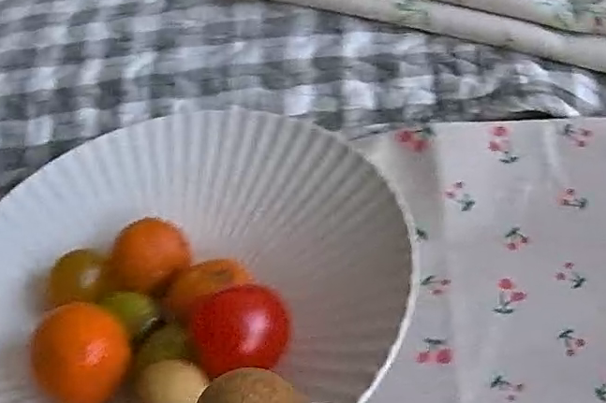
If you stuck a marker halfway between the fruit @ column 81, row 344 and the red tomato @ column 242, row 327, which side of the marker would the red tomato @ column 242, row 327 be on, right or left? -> right
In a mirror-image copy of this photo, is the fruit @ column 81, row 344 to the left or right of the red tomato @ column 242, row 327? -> right
